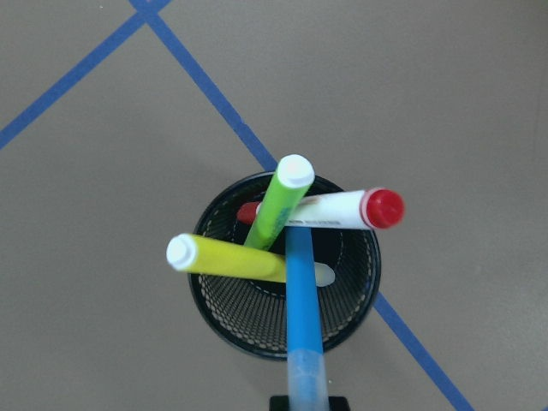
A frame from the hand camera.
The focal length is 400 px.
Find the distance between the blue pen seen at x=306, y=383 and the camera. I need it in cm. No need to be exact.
Maybe 15 centimetres.
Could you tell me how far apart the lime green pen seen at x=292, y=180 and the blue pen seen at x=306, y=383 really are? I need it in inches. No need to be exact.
Around 3 inches.
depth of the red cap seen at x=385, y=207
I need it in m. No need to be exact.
Close to 0.13 metres.
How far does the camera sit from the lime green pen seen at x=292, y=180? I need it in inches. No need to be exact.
Roughly 6 inches.
